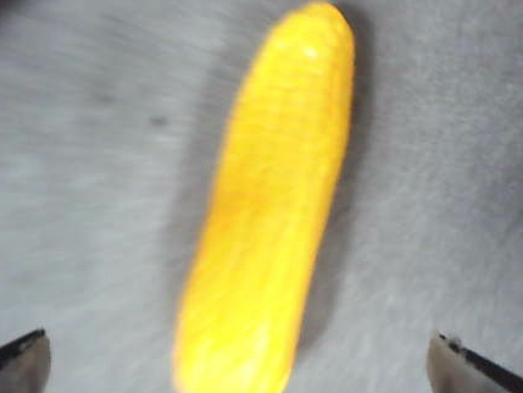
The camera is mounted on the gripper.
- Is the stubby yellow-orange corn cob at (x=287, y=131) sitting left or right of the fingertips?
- Right
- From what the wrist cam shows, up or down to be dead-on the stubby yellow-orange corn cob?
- Up
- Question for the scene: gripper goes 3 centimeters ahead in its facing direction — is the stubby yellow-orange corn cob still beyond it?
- Yes
